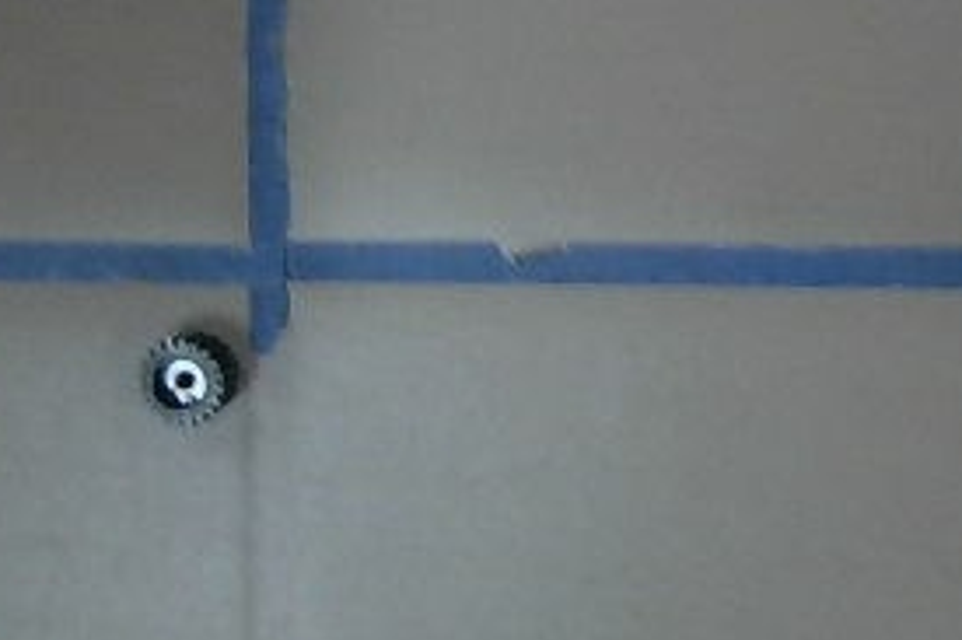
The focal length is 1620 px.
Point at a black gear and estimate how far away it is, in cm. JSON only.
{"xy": [194, 375], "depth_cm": 38.2}
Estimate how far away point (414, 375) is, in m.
0.38
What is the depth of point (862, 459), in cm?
37.8
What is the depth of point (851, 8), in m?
0.37
